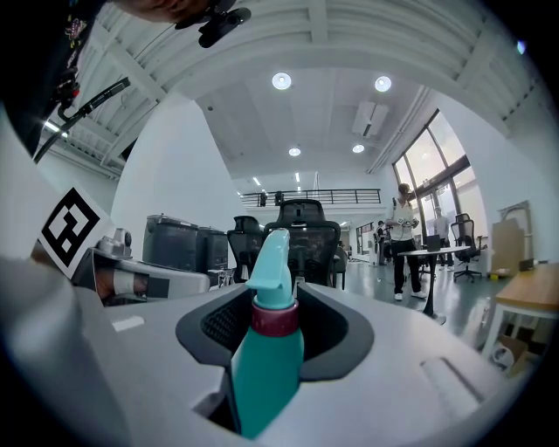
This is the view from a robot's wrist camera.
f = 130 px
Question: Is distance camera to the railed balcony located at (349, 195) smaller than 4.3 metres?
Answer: no

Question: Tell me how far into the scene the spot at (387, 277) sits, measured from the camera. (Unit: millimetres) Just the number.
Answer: 2602

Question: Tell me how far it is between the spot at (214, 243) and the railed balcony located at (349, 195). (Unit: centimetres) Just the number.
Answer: 619.6

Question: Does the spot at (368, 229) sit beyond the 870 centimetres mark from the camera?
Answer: no

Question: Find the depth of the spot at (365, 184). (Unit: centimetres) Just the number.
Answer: 577.0

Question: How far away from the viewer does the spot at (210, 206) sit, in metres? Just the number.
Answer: 2.605

